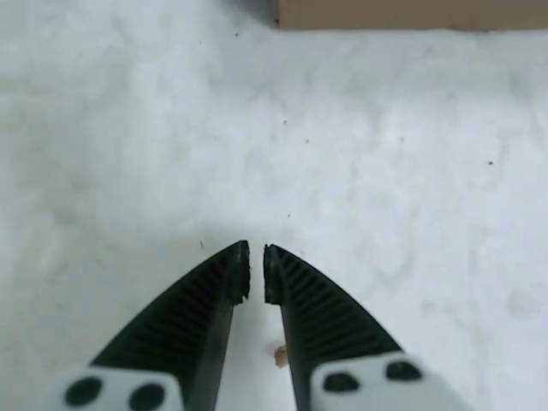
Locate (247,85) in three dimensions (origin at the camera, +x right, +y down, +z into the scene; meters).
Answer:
(-0.013, -0.045, 0.144)

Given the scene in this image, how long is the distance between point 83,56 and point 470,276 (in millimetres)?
163

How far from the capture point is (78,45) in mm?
148

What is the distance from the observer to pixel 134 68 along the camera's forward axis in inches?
5.77

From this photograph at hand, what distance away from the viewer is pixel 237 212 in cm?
13.9

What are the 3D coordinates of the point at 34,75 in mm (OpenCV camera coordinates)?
(-95, -50, 147)

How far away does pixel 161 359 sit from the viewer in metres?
0.08

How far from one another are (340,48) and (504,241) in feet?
0.30

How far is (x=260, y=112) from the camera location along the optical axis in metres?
0.14

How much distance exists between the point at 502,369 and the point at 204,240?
111 mm

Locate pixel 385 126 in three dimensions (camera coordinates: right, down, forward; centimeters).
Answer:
(3.8, -2.9, 14.1)

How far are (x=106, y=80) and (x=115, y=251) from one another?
0.211 ft

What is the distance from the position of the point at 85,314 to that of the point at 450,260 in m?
0.13

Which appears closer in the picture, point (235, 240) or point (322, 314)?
point (322, 314)

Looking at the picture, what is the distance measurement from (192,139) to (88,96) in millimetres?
43

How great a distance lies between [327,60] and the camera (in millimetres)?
144

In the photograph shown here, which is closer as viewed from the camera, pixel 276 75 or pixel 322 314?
pixel 322 314

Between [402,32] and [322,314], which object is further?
[402,32]

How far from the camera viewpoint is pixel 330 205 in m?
0.14

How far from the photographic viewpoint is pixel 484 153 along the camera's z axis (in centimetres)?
13.9

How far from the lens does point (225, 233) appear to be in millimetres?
138
